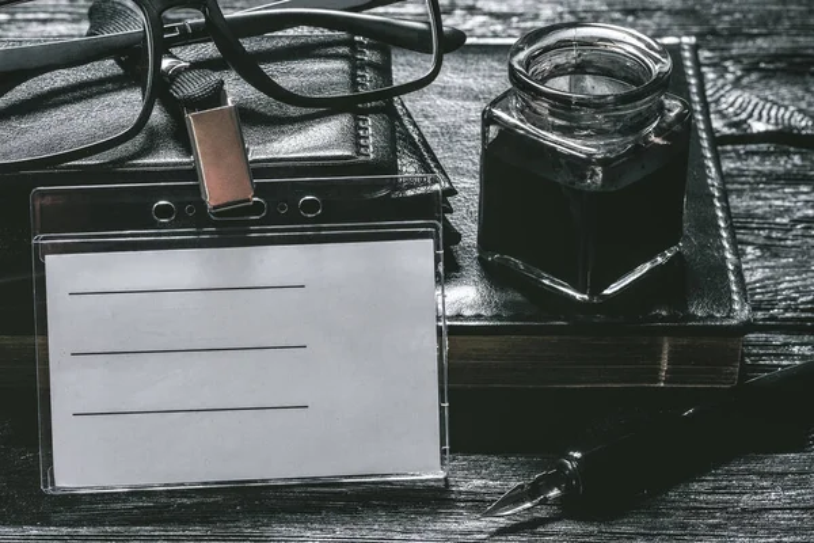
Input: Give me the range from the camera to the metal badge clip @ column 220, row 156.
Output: About 0.511 meters.
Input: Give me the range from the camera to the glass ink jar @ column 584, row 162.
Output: About 0.514 meters.
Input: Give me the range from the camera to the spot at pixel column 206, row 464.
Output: About 0.510 meters.
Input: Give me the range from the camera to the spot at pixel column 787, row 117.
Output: About 0.648 meters.
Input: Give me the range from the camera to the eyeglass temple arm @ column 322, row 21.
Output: About 0.586 meters.
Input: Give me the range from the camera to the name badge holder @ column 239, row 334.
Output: About 0.510 meters.
